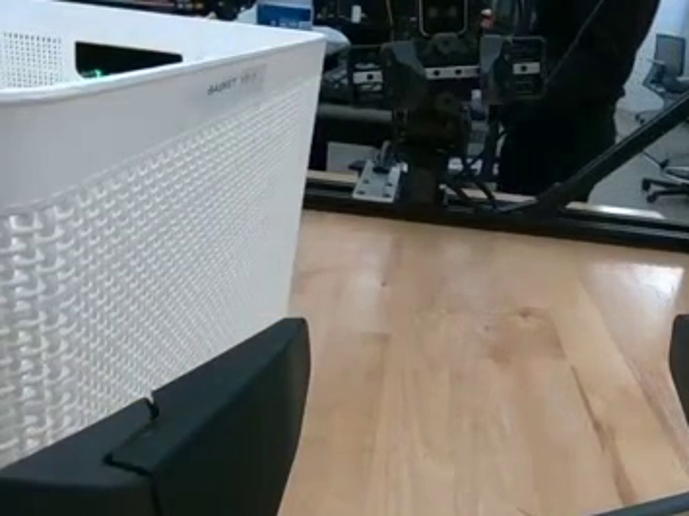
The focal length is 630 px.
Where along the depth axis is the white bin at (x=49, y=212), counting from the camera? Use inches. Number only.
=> 5.4
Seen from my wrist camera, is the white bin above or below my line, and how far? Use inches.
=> up by 0.5
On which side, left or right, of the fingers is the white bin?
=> left
